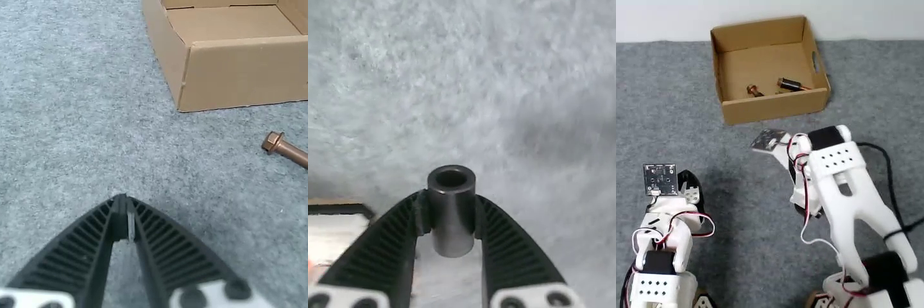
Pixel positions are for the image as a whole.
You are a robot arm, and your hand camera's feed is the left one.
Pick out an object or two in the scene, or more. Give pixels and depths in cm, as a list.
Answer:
- bolt [305, 161]: 23.0 cm

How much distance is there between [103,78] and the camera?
284 millimetres

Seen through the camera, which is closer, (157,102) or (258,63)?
(258,63)

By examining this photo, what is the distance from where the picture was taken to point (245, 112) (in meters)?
0.270

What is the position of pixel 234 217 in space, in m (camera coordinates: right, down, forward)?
(0.056, 0.045, 0.205)

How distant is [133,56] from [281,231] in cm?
22.0

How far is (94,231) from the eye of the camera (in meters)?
0.106

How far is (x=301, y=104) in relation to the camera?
0.284m

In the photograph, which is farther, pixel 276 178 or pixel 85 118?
pixel 85 118

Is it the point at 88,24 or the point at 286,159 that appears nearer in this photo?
the point at 286,159

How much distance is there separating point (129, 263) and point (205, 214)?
6.2 cm

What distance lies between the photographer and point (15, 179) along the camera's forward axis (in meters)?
0.207

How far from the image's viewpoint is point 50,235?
0.609 feet

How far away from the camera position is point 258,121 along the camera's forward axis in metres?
0.265

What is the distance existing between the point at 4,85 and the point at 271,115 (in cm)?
24.9

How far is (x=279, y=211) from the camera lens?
8.32 inches

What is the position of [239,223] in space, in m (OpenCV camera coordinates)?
(0.059, 0.048, 0.203)
